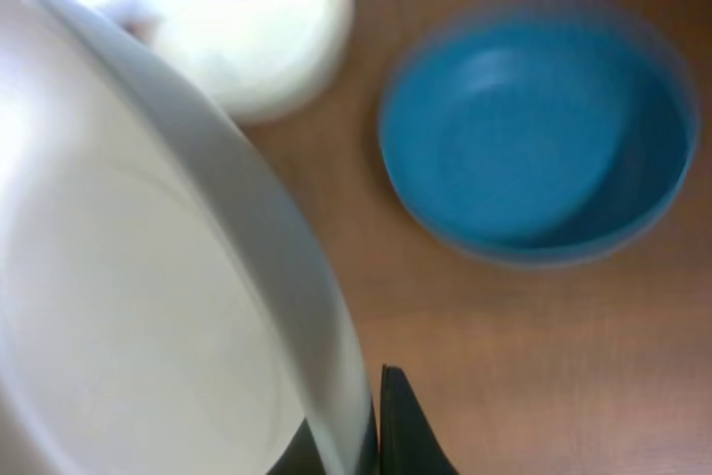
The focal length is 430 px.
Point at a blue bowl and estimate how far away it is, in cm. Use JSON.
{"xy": [538, 123], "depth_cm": 34.4}
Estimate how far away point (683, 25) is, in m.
0.35
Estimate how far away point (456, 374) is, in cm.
29.5
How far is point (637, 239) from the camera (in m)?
0.30
